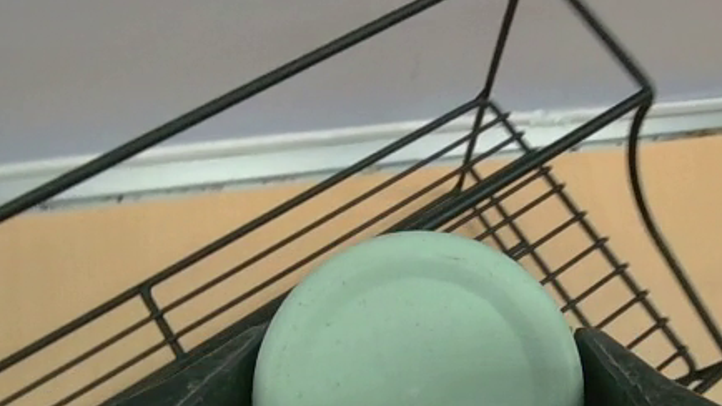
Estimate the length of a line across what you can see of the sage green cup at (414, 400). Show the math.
Actual size ≈ 6.0 cm
Endpoints: (253, 400), (583, 400)
Size in the image = 583 − 253 = 330 px
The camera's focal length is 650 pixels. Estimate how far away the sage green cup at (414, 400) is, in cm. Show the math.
Depth = focal length × actual size / size in the image = 650 × 6.0 / 330 = 11.8 cm
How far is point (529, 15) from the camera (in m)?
0.426
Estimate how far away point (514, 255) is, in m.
0.478
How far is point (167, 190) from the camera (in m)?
0.489
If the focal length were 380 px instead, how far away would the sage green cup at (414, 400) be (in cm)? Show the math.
Depth = focal length × actual size / size in the image = 380 × 6.0 / 330 = 6.9 cm
